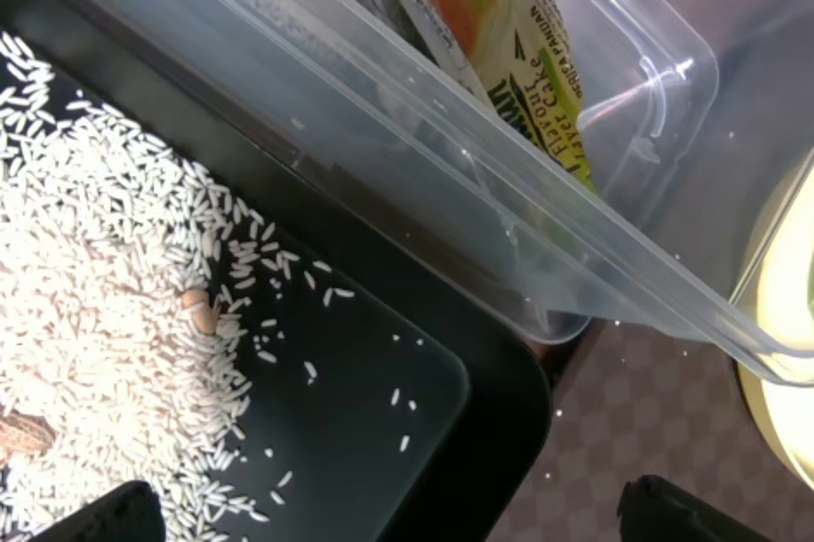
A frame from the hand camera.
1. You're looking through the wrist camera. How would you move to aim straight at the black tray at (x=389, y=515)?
0.1 centimeters to the right and 8.4 centimeters down
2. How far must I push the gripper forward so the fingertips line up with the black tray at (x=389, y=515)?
8.1 centimeters
